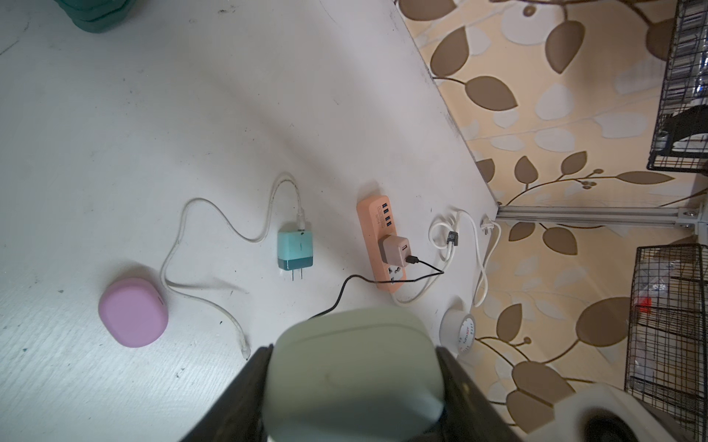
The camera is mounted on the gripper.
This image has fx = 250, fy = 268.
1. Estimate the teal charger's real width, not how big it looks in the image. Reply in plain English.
Approximately 4.4 cm.
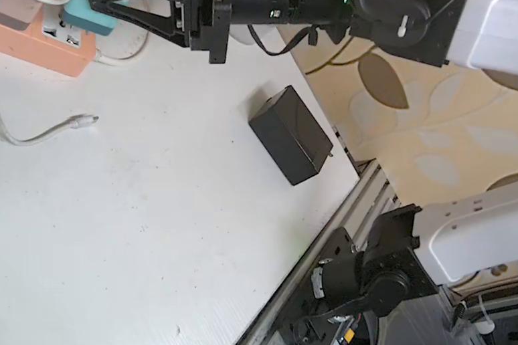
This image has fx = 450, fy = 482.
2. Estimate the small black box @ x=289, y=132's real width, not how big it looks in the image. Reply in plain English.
Approximately 10.4 cm.
